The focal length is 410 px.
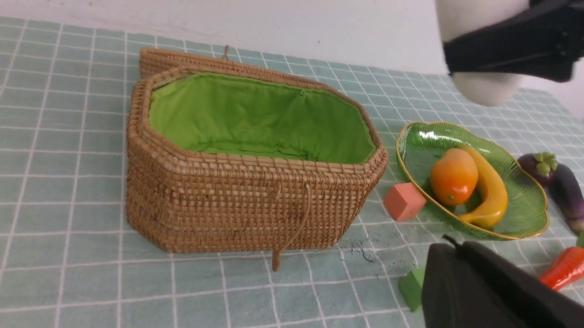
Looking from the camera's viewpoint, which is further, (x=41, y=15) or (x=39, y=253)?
(x=41, y=15)

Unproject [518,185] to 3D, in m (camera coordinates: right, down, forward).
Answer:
(0.357, 0.026, 0.665)

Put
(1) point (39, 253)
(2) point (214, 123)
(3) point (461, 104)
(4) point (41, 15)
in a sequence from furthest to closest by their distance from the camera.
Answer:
(3) point (461, 104) > (4) point (41, 15) > (2) point (214, 123) > (1) point (39, 253)

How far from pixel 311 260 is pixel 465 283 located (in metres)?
0.401

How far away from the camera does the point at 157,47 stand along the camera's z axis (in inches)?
28.47

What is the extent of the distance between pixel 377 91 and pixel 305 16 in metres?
0.209

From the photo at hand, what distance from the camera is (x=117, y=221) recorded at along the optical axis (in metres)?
0.445

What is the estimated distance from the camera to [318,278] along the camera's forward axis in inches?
18.46

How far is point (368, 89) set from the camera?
2.775 ft

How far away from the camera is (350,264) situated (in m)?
0.498

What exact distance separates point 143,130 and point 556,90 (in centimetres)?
113.2

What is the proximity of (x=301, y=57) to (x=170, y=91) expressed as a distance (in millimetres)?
459

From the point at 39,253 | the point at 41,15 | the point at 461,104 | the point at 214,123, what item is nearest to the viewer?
the point at 39,253

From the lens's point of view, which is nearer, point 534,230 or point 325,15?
point 534,230

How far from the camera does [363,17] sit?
2.691 feet

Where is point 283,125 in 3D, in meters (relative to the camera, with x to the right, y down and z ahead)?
(-0.016, -0.057, 0.540)

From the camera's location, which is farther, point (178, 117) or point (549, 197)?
point (549, 197)

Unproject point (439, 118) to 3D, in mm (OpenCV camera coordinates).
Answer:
(293, -103, 841)

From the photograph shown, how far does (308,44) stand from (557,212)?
1.803ft

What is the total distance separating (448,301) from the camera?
0.091m

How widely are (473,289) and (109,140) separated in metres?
0.524

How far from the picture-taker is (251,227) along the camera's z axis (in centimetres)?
42.1

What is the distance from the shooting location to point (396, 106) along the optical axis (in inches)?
32.41
